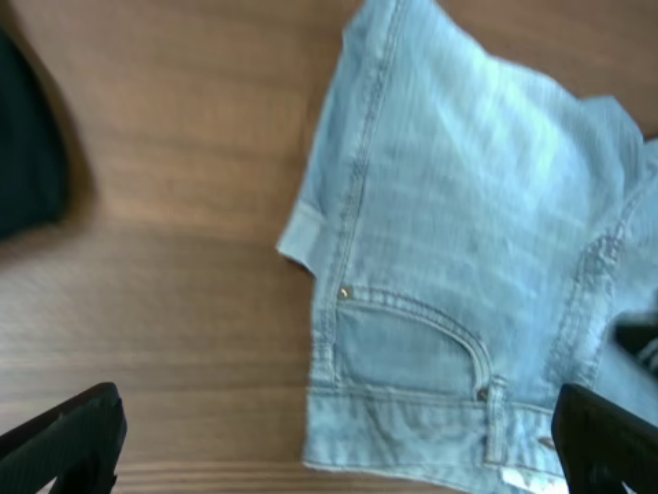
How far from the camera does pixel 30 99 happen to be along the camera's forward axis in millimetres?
206

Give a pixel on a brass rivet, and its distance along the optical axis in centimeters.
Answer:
[344, 291], 26.5 centimeters

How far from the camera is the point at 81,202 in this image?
0.235 m

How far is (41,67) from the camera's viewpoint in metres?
0.243

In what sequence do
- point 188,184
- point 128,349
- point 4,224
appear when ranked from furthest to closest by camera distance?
point 188,184
point 128,349
point 4,224

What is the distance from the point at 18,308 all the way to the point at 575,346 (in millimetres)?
344

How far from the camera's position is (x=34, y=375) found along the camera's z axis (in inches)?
8.33

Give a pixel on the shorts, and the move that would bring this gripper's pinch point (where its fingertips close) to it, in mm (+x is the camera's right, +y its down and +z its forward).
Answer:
(453, 206), offset (82, -61, 205)

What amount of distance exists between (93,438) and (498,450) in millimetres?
257

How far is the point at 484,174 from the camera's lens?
12.41 inches

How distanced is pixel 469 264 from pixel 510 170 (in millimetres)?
85

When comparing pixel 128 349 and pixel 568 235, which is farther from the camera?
pixel 568 235

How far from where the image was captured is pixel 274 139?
0.278m

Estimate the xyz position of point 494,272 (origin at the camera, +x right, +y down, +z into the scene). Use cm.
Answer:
(11.3, 1.7, 30.1)

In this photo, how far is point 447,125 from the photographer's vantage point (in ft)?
1.017

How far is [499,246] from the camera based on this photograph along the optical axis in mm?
308

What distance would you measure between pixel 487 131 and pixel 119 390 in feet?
0.942

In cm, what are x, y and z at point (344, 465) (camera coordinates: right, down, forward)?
(0.9, 12.2, 24.7)

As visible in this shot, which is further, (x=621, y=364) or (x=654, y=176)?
(x=654, y=176)
